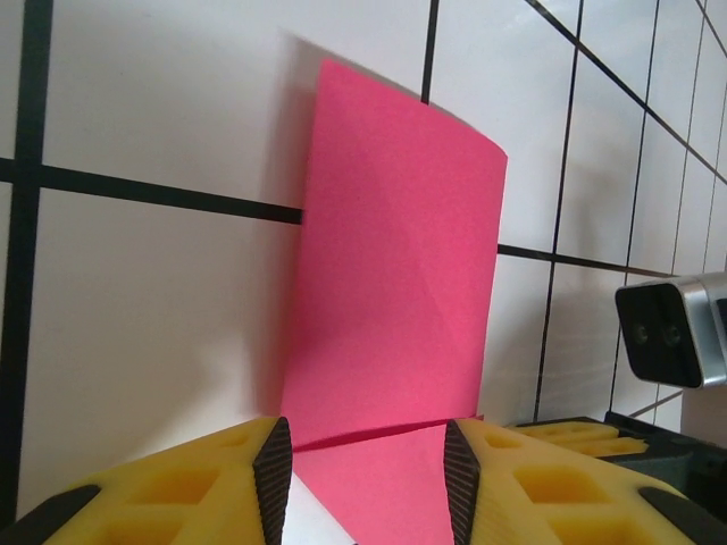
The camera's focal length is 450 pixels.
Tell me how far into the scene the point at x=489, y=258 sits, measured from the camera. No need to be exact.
16 centimetres from the camera.
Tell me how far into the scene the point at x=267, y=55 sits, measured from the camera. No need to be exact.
11 centimetres from the camera.
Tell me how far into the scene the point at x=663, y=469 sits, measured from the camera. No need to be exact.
14 centimetres from the camera.
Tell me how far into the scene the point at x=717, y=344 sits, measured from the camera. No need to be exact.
16 centimetres from the camera.
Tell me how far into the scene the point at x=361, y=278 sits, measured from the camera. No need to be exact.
12 centimetres from the camera.
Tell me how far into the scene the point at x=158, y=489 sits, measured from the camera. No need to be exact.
7 centimetres from the camera.
